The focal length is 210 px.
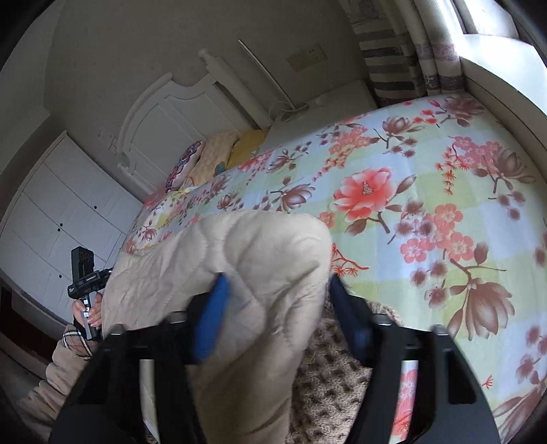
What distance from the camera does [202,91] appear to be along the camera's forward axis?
0.93 metres

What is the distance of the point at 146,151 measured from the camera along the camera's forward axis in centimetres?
140.2

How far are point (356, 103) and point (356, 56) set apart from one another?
0.996 ft

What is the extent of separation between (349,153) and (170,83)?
1.18 m

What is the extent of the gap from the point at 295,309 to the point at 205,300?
0.168ft

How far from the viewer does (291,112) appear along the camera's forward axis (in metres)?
0.93

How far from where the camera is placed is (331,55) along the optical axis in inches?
26.86

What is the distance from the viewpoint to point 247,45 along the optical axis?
707mm

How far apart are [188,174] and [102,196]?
156.7 cm

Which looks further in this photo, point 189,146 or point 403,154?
point 189,146

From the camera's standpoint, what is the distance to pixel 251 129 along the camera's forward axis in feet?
3.62

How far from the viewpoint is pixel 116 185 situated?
1.86 m

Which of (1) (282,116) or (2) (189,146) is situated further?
(2) (189,146)

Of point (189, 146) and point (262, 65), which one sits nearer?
point (262, 65)

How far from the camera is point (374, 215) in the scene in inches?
7.88

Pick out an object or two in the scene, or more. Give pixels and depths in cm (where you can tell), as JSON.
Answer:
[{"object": "patterned pillows", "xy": [186, 164], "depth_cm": 104.7}, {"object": "white carved headboard", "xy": [171, 112], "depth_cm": 107.8}, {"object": "coat", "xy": [239, 273]}]

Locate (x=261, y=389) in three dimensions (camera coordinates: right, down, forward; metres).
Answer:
(-0.007, 0.092, 0.093)

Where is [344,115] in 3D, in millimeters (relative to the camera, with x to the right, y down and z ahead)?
(247, -388, 640)
